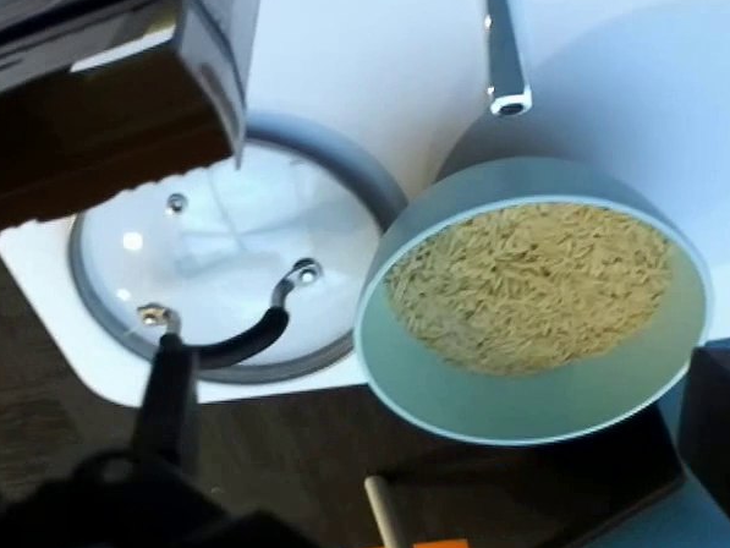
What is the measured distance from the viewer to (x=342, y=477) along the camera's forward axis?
157.1 cm

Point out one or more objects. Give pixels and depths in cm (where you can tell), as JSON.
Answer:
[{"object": "bowl", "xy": [541, 405], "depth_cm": 45.3}, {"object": "glass lid", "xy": [250, 240]}]

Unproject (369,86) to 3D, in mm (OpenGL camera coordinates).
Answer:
(1, 83, -398)

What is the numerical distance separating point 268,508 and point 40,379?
486 mm

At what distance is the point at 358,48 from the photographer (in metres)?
0.385

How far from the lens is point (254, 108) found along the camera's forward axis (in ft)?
1.319

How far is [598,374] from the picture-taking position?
17.66 inches

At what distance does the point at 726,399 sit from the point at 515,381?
1.016 feet

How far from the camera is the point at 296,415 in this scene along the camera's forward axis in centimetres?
146.8

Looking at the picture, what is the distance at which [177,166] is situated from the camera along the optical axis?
0.233 meters

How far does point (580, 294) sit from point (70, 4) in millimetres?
276

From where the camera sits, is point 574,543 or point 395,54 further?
point 574,543

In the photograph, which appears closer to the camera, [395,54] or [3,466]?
[395,54]

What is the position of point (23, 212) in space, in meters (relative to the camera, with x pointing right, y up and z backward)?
(-0.096, 0.017, -0.244)

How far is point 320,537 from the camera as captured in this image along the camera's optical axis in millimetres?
1677

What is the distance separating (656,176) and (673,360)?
0.285 feet

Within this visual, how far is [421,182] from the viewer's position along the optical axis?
1.425ft

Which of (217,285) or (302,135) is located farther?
(217,285)
